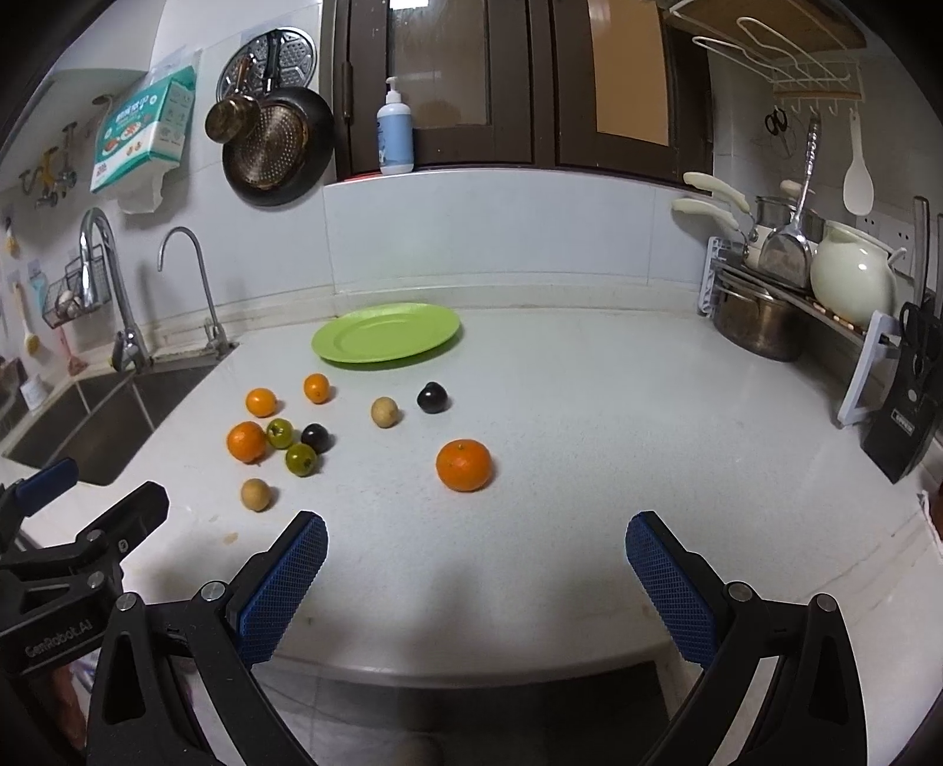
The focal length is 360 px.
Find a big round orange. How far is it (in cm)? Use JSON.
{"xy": [463, 464], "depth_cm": 25.8}
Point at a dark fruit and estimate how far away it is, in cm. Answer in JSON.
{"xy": [434, 400], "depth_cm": 34.9}
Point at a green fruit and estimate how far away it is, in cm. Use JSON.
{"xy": [299, 458], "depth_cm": 27.3}
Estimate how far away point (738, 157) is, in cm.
44.9
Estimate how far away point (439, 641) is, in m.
0.172
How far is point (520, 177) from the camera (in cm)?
51.2
